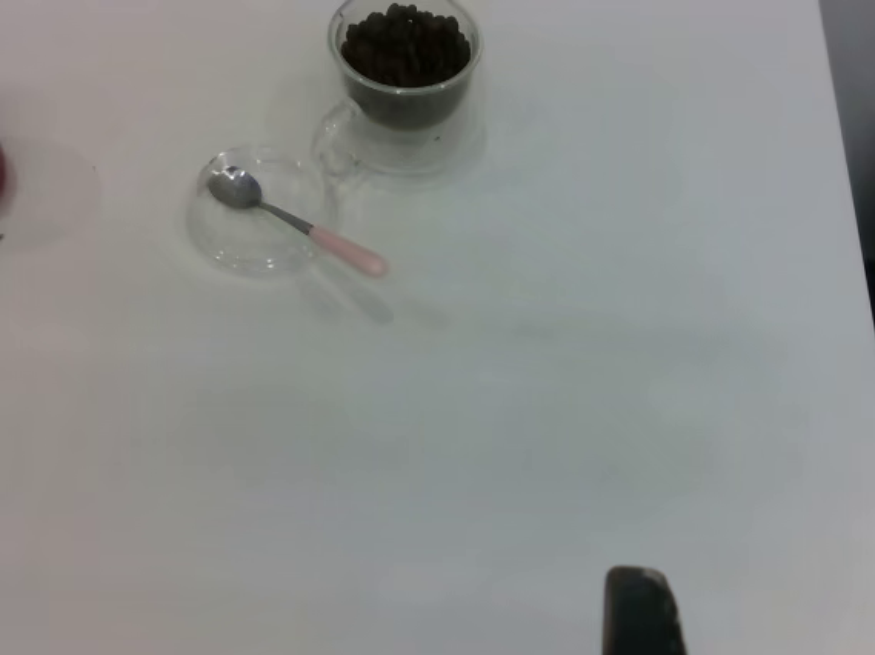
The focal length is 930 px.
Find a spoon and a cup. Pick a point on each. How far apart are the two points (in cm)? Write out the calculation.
Spoon: at (234, 185), depth: about 55.5 cm
Cup: at (388, 129), depth: about 59.1 cm
Offset in the image plane: about 9.7 cm
Depth offset = 59.1 - 55.5 = 3.6 cm
Total distance = sqrt(offset in the image plane^2 + depth offset^2) = sqrt(9.7^2 + 3.6^2) = 10.3 cm
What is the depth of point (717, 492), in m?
0.49
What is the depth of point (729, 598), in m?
0.47
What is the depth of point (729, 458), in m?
0.51
